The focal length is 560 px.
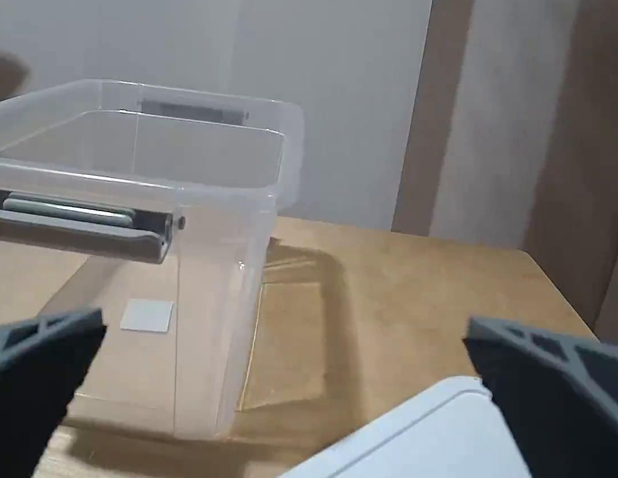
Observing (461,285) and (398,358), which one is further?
(461,285)

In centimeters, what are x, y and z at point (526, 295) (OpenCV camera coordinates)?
(22.3, 6.1, 57.0)

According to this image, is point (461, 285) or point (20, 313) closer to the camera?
point (20, 313)

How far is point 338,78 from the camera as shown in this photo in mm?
1430

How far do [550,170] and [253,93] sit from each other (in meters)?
0.976

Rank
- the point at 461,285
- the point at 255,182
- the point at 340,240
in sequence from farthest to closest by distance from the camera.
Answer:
the point at 340,240 > the point at 461,285 > the point at 255,182

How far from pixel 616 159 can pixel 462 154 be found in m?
0.506

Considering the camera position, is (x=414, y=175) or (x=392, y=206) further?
(x=414, y=175)

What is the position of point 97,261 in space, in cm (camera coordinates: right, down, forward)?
(-9.9, 1.2, 25.4)

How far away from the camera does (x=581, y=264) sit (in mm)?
1842

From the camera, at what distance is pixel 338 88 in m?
1.439

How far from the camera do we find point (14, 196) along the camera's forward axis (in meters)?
0.239

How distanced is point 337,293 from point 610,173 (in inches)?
61.20

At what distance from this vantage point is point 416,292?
0.547 metres

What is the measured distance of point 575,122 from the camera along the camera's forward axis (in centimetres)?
167.2

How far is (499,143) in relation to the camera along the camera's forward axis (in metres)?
1.697

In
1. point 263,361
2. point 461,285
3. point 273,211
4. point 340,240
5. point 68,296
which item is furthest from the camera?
point 340,240

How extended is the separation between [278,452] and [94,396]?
0.363 feet

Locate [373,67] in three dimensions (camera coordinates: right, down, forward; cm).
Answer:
(17.4, -44.8, 141.7)

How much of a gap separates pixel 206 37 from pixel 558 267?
136.6cm

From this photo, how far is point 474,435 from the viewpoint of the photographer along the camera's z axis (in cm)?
35.1

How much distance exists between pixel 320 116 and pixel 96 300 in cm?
126.0

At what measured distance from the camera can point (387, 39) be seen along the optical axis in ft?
4.564
